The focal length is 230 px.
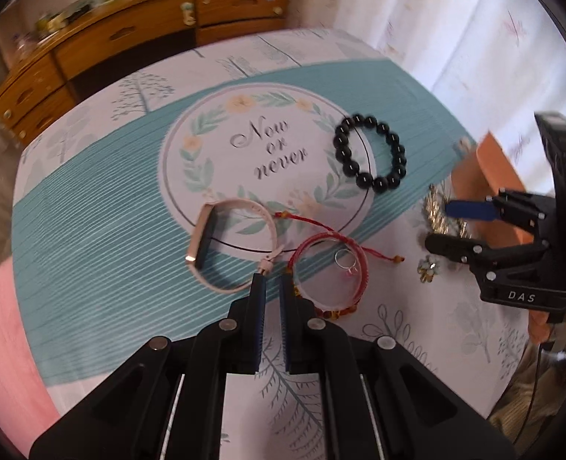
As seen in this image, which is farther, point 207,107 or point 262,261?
point 207,107

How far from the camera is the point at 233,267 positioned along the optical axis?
0.157m

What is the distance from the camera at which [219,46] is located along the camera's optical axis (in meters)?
0.261

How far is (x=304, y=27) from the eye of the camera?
0.561 meters

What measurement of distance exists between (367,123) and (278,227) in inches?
6.02

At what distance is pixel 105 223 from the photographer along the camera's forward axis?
153 mm

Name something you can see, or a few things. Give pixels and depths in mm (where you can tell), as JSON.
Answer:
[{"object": "desk", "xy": [93, 207], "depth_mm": 156}, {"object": "pale watch band", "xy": [235, 244]}, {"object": "red cord bracelet", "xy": [329, 270]}]

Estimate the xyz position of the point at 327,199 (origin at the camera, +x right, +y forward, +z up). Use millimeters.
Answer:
(37, 184, 25)

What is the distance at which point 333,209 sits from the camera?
0.182 m

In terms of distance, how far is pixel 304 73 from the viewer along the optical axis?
0.247 meters

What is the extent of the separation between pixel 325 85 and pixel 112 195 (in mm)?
272

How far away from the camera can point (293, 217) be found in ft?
0.568

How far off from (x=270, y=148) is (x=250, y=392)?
0.199m

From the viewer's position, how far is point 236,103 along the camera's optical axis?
213 mm

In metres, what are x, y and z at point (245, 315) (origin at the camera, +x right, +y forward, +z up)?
(-0.014, 0.085, -0.034)

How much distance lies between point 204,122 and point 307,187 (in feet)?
0.402

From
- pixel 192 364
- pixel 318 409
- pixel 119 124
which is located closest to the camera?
pixel 192 364

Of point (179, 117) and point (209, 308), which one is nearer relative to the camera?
point (209, 308)
